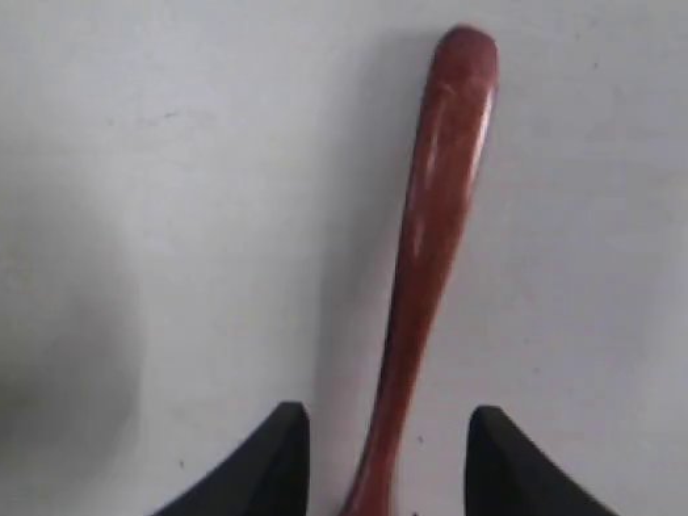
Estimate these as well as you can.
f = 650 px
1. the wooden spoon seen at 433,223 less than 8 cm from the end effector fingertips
Yep
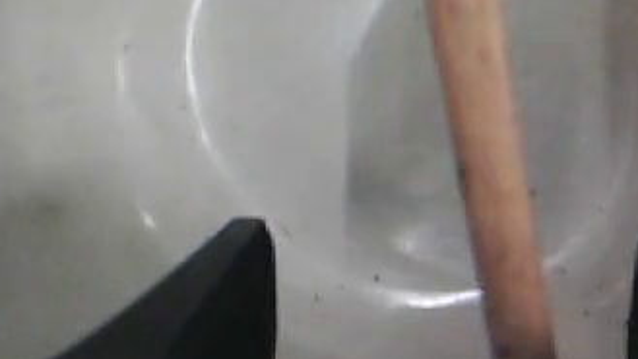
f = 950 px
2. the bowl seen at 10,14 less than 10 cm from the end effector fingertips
Yep
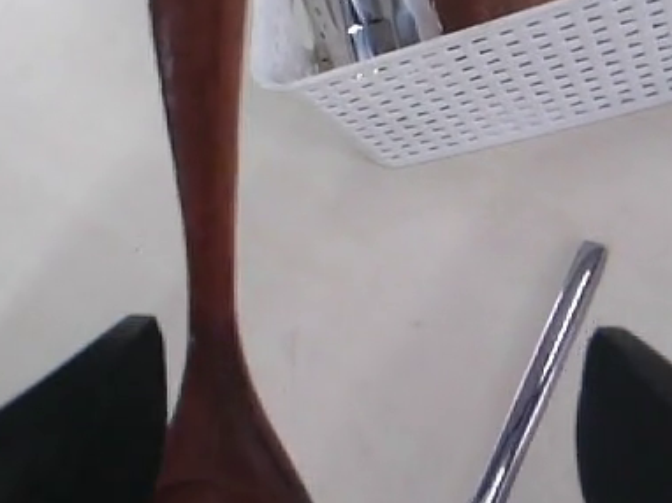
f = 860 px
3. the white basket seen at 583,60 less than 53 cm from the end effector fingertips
Yep
